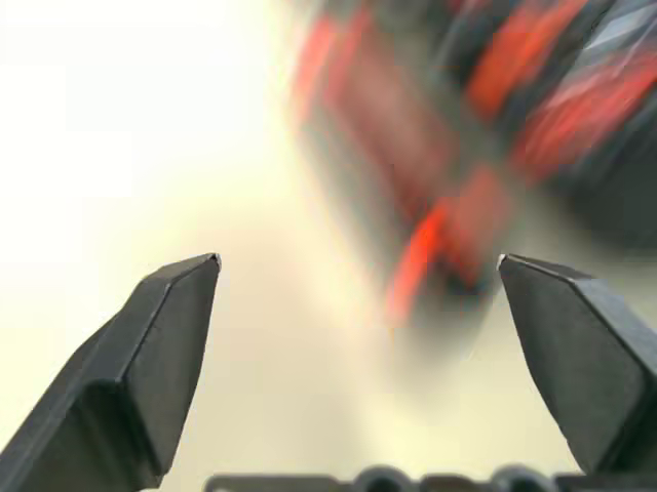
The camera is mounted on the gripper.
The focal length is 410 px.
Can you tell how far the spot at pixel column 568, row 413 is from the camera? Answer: Approximately 75 mm.
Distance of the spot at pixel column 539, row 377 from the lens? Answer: Depth: 85 mm.
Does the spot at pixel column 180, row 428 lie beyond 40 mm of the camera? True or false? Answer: true
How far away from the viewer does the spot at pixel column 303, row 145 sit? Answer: I'd estimate 182 mm.
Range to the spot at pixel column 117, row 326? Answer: The depth is 65 mm.
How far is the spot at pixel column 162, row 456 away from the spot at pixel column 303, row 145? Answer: Somewhere around 141 mm.
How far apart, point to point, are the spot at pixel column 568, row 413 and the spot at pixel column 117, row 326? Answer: It comes to 81 mm.
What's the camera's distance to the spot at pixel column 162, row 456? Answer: It's about 69 mm away.
